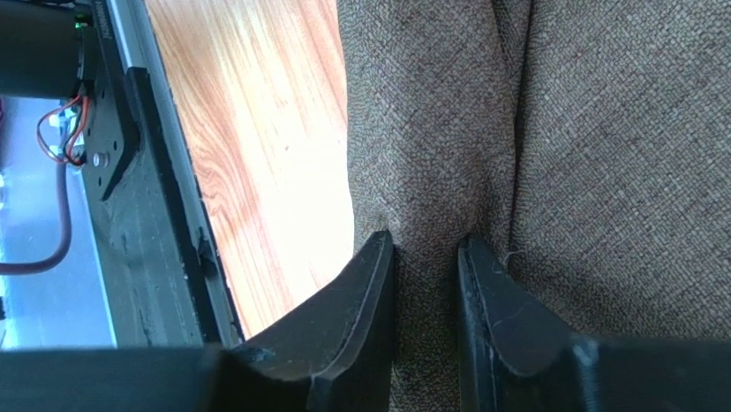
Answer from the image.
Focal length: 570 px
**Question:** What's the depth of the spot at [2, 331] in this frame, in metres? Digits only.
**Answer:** 0.747

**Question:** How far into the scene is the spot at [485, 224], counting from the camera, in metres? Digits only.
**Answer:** 0.140

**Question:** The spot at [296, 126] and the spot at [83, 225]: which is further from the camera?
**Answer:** spot at [83, 225]

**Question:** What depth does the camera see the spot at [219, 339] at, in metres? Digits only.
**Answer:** 0.306

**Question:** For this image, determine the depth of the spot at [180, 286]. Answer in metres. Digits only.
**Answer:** 0.320

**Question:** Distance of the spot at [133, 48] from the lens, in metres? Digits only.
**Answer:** 0.371

